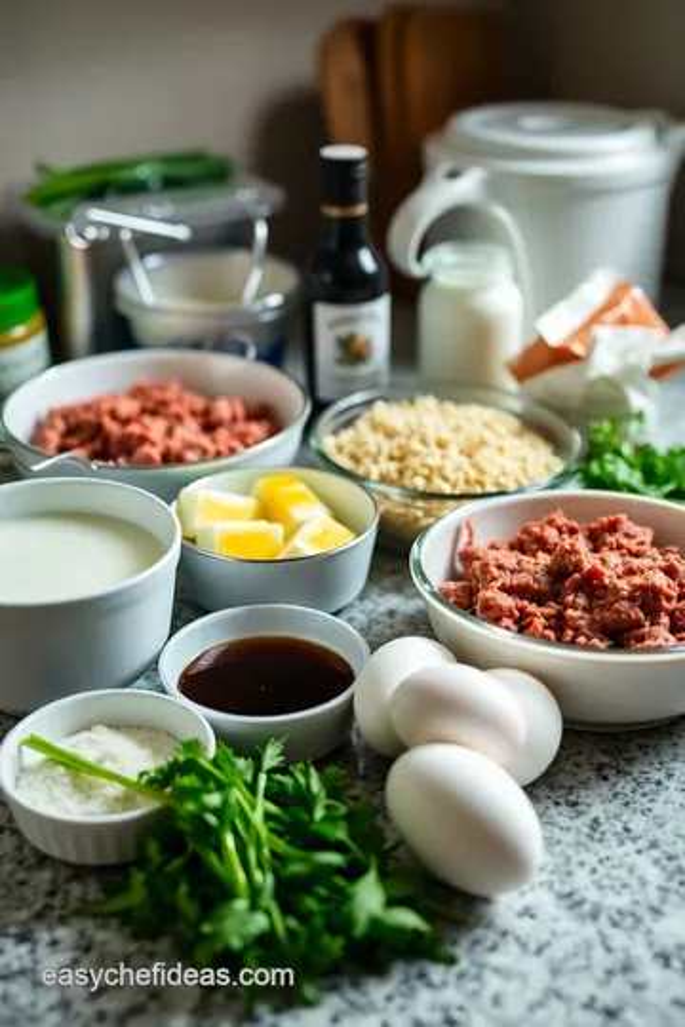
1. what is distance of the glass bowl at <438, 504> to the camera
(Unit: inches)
45.2
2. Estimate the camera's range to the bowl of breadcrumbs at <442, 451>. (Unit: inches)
46.5
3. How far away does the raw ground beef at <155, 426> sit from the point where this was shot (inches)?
47.1
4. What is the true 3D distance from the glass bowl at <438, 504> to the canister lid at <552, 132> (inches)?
13.3
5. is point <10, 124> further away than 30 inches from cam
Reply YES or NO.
YES.
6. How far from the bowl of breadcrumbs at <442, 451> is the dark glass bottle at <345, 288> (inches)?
5.6
